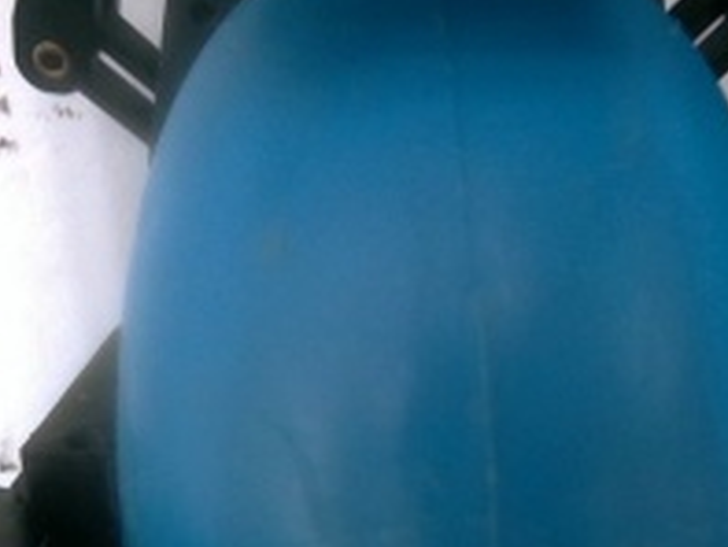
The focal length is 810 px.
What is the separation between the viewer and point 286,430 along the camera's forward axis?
0.210 feet

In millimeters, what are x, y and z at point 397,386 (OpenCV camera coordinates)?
(3, 9, 64)

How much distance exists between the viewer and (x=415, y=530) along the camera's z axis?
0.204ft

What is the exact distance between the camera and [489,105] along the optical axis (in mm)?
69

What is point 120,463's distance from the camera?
0.075m

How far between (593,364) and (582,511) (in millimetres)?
12

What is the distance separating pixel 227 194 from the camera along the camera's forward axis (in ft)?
0.232

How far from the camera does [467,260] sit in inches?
2.59

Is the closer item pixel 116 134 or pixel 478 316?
pixel 478 316

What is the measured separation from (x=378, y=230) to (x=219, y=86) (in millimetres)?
22

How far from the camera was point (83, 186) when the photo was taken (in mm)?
259

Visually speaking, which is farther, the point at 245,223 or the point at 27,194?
the point at 27,194

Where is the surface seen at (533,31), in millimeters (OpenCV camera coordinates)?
(15, -21, 73)

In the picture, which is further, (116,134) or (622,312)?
(116,134)

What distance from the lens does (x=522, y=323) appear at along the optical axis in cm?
6.5

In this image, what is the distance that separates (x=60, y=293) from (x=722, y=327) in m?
0.241

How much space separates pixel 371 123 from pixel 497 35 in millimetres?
14

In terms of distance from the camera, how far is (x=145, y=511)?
70 mm

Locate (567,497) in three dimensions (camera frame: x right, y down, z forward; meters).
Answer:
(0.016, 0.018, 0.063)

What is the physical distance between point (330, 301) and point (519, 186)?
1.8cm
